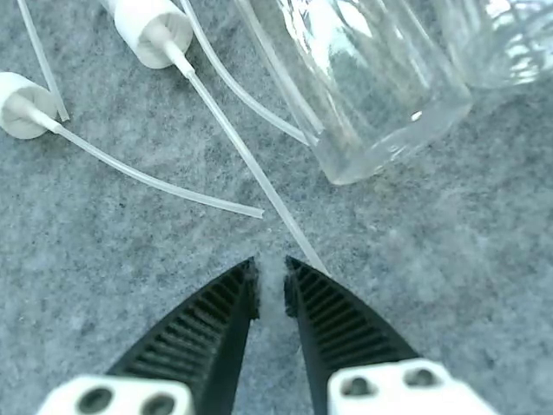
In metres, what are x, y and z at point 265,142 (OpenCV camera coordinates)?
(-0.004, -0.023, 0.139)

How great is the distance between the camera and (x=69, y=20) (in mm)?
159

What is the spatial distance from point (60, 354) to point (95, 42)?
12.6cm

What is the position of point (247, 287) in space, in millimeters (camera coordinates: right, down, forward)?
(-8, 24, 116)

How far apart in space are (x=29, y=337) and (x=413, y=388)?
0.520ft

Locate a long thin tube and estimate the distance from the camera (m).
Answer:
(233,141), 0.142 m

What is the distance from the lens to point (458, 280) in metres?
0.121

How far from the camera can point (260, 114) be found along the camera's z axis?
13.9cm

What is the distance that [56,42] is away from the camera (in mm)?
161

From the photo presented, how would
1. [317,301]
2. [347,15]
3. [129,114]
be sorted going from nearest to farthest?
[317,301]
[347,15]
[129,114]

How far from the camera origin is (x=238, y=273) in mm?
120

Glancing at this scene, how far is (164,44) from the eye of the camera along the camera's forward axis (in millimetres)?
134

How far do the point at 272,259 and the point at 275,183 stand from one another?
0.087 feet

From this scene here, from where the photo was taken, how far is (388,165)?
0.419 feet

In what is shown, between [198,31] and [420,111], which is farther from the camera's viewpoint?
[198,31]

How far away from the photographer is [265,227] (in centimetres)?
13.8

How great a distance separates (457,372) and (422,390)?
0.193ft
